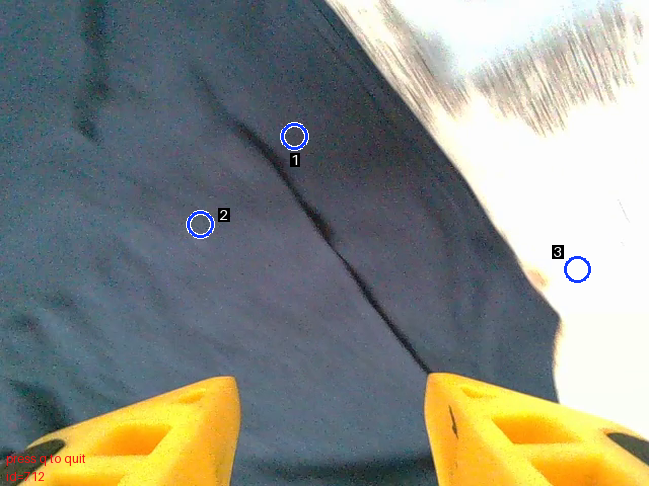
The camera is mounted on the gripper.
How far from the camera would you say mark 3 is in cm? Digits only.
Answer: 15.5
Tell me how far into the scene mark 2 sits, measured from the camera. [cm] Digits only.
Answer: 18.9
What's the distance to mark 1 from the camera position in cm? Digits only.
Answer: 17.5
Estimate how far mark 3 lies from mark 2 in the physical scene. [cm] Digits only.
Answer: 16.4
